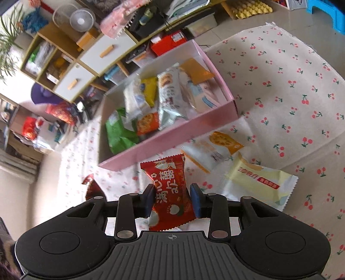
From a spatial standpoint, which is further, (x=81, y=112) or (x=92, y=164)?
(x=81, y=112)

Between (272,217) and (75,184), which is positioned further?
(75,184)

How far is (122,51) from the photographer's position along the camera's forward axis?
875mm

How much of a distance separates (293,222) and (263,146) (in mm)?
149

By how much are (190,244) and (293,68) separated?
285 mm

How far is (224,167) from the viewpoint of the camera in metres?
0.201

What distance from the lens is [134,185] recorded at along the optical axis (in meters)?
0.267

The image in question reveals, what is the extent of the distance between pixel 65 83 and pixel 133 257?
132.3 cm

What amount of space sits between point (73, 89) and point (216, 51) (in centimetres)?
116.9

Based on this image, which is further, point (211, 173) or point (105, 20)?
point (105, 20)

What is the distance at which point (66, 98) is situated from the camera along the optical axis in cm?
107.9

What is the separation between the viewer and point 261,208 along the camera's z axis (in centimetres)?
7.1

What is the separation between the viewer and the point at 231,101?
18.5 cm

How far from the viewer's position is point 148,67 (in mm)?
319

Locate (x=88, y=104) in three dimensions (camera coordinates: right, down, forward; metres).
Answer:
(-0.710, -0.372, 1.186)

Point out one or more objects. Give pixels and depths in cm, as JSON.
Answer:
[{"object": "pink box", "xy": [150, 150], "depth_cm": 25.5}, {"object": "pale yellow packet", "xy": [258, 185], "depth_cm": 16.1}]

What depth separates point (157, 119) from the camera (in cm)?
27.7

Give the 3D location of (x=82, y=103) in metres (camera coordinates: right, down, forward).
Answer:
(-0.725, -0.364, 1.112)
